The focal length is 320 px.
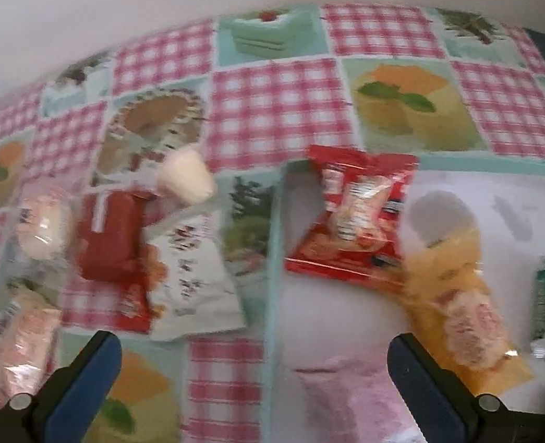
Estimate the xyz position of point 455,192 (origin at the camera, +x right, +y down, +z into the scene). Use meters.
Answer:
(0.136, -0.023, 0.210)

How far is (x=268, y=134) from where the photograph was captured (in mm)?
258

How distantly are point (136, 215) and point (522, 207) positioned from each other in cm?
30.2

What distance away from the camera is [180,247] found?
0.666 ft

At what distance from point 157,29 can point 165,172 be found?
273 mm

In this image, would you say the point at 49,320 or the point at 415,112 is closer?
the point at 49,320

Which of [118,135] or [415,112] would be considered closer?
[415,112]

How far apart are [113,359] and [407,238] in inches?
7.30

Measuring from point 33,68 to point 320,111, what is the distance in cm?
46.5

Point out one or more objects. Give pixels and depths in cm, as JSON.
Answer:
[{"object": "red bag", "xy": [356, 211], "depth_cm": 17.3}, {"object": "pink pack", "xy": [366, 425], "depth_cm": 12.5}, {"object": "teal tray", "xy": [276, 237], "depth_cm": 18.8}, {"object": "white pouch", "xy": [194, 279], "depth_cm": 19.5}, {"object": "yellow bread pack", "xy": [465, 315], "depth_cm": 13.2}]

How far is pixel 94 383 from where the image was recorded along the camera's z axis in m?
0.075

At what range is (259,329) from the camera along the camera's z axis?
0.194m

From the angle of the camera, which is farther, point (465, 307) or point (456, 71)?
point (456, 71)

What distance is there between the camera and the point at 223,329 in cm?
18.6

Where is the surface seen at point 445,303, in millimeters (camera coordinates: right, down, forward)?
(87, 39, 139)

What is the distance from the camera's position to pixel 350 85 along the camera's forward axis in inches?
10.58

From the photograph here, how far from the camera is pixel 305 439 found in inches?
6.20

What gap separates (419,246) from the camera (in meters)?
0.199
